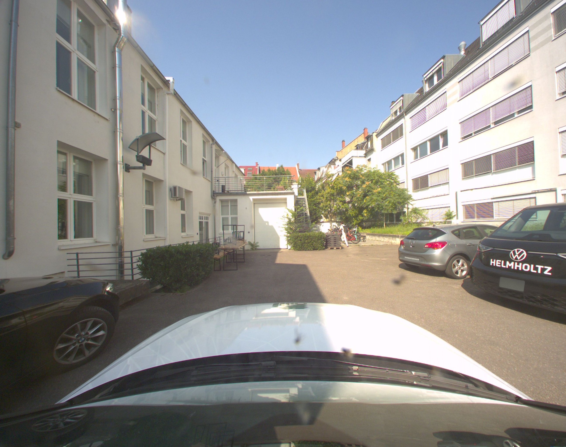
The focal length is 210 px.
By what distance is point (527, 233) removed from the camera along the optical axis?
12.5ft

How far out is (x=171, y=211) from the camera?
9.50 metres

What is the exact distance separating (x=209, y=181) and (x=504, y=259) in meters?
14.4

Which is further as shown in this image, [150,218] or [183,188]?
[183,188]

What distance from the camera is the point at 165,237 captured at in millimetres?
8949

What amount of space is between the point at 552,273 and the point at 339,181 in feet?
75.1

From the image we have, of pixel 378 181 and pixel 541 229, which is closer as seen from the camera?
pixel 541 229

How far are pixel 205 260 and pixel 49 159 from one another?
3.98 metres

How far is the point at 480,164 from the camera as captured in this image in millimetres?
14509

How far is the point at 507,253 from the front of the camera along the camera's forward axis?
3.63m

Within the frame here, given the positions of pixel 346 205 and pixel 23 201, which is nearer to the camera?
pixel 23 201

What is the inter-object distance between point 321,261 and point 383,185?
14533 millimetres

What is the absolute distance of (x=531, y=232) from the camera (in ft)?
12.5

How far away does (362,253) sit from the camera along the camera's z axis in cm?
1148

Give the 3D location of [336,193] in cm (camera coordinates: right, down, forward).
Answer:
(501, -284, 2155)

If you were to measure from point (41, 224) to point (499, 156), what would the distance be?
20939mm

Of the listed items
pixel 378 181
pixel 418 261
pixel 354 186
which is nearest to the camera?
pixel 418 261

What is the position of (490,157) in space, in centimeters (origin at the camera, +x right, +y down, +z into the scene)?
(1336, -417, 1388)

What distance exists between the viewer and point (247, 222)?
14986mm

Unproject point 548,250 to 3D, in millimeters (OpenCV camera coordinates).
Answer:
(4001, 428, 3244)

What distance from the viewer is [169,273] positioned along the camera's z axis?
489 cm

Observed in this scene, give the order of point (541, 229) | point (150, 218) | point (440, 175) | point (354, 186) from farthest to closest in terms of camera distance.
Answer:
1. point (354, 186)
2. point (440, 175)
3. point (150, 218)
4. point (541, 229)

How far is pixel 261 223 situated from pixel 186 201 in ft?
18.4
